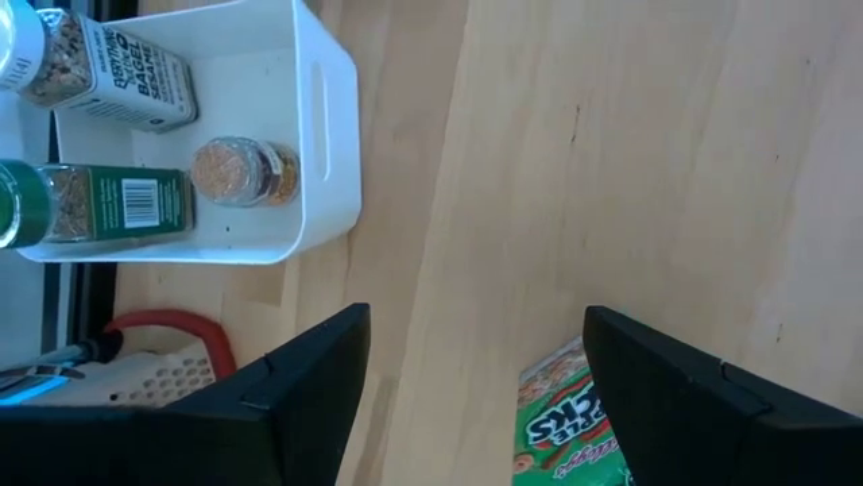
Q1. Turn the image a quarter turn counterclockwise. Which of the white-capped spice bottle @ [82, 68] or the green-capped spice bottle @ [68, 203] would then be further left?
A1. The white-capped spice bottle.

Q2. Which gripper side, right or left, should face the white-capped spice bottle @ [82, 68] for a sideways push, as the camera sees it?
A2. Left.

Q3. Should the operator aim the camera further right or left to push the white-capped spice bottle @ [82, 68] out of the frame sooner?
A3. Right.

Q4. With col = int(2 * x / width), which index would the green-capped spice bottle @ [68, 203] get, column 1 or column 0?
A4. Column 0.

